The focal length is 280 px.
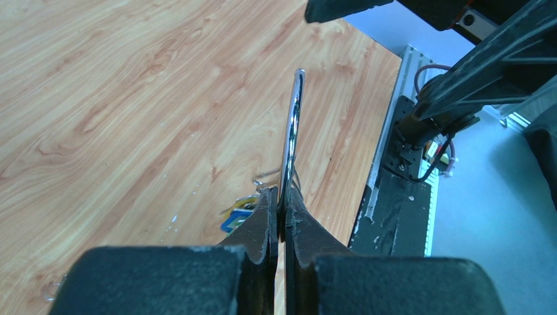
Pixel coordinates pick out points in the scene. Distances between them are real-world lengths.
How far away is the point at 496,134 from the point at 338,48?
43.5 centimetres

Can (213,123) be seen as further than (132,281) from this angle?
Yes

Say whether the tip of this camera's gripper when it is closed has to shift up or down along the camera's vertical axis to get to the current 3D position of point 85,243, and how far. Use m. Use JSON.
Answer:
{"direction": "down", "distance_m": 0.066}

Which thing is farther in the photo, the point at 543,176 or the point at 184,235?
the point at 543,176

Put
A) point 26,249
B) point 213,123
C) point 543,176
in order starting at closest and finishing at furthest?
point 26,249
point 213,123
point 543,176

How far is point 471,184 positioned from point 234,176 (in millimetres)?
461

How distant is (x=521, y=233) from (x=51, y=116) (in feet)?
2.523

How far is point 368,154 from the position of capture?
1.587 ft

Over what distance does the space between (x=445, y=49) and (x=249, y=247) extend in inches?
31.32

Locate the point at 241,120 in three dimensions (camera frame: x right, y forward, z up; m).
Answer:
(-0.062, 0.420, 0.059)

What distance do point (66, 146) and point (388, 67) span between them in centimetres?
60.8

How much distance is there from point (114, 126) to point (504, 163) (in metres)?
0.750

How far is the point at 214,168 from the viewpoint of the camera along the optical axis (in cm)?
37.0

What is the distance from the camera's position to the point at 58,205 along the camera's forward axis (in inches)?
11.31

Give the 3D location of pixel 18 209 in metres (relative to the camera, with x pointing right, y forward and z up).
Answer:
(-0.259, 0.274, -0.048)

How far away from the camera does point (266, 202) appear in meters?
0.119

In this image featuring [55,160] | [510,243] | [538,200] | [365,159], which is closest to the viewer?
[55,160]

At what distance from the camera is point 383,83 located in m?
0.599

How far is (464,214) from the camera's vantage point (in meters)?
0.496

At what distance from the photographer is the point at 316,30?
0.599 meters

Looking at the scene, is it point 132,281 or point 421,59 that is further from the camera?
point 421,59

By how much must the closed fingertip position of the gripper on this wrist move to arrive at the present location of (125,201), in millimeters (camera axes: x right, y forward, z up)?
(-173, 163, -28)

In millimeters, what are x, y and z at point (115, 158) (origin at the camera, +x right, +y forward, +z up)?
(-197, 329, 2)

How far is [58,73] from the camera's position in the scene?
0.351 m

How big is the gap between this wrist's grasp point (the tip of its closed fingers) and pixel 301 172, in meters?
0.268

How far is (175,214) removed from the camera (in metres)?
0.325

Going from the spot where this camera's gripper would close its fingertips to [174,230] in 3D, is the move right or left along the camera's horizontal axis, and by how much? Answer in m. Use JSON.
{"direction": "left", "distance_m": 0.121}
